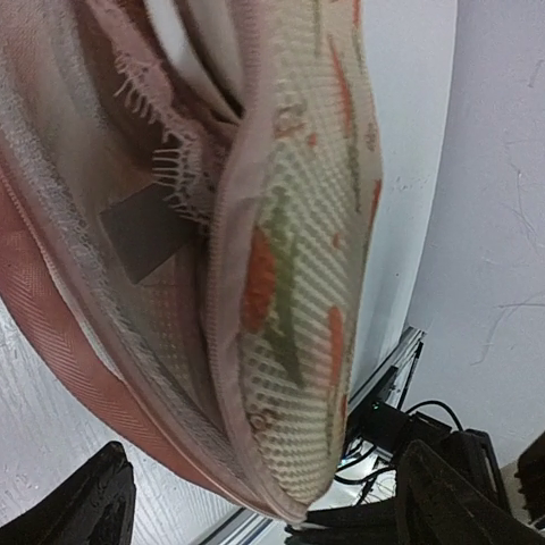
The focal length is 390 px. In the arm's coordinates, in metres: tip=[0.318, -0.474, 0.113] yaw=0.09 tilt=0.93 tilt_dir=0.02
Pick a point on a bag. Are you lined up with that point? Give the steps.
Bag: at (240, 261)
Going straight down, the gripper lands at: (260, 463)
Error right in the picture ~ 0.009 m (measured in the arm's xy plane; from this camera angle, the point appears left of the landing spot)
Error up in the picture ~ 0.053 m
Picture right, in the arm's axes = (cos(yaw), sin(yaw)) = (cos(0.09), sin(0.09)) = (0.996, 0.090)
Picture up, in the arm's axes = (-sin(yaw), cos(yaw)) = (-0.090, 0.996)
Move = error right * picture right + error up * picture up = 0.009 * (0.996, 0.090) + 0.053 * (-0.090, 0.996) = (0.004, 0.054) m
New position = tip + move = (0.318, -0.474) + (0.004, 0.054) = (0.322, -0.420) m
Distance to move = sqrt(0.004**2 + 0.054**2) = 0.054 m
Lined up (within 0.02 m)? 0.054 >= 0.02, so no
